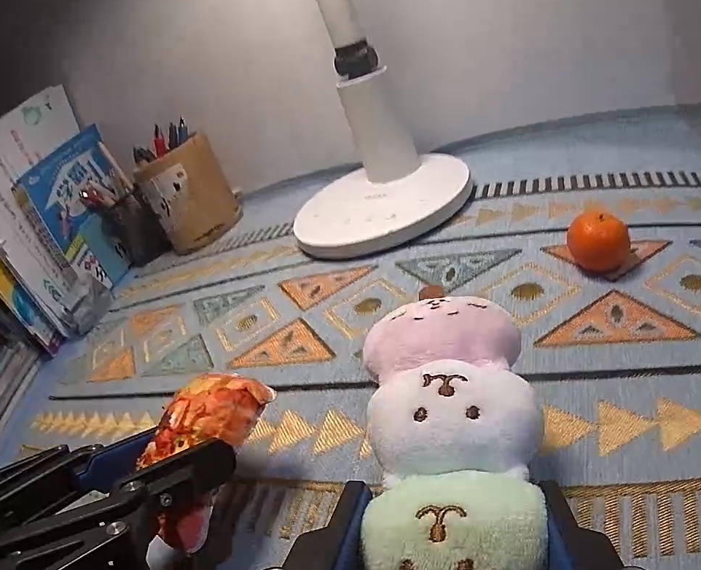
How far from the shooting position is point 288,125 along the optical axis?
48.8 cm

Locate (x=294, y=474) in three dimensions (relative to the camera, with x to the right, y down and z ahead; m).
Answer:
(-0.030, 0.090, 0.205)

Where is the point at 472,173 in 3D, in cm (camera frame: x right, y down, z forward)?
(10.7, -10.5, 39.6)

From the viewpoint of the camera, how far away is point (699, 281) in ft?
0.654

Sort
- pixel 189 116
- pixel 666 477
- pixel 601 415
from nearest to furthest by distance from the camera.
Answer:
pixel 666 477 < pixel 601 415 < pixel 189 116

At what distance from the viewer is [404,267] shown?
312mm

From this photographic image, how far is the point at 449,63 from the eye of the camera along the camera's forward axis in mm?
391

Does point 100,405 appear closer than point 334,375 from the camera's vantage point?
No

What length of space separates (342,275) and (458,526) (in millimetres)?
260

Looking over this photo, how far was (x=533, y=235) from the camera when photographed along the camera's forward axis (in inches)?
11.37

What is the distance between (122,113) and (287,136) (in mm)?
258

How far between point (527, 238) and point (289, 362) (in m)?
0.177

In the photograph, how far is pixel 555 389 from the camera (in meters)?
0.184

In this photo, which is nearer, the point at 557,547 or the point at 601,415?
the point at 557,547

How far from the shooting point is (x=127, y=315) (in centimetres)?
46.2

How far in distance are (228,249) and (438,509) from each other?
1.389ft

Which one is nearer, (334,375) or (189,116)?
(334,375)

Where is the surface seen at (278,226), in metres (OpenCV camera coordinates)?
(-0.075, -0.062, 0.463)

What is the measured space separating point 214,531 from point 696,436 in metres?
0.230

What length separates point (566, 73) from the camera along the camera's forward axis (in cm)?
35.6

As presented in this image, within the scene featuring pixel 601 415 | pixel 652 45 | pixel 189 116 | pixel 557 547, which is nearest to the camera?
pixel 557 547

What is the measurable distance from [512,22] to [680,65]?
162 mm

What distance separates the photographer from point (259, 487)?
207mm
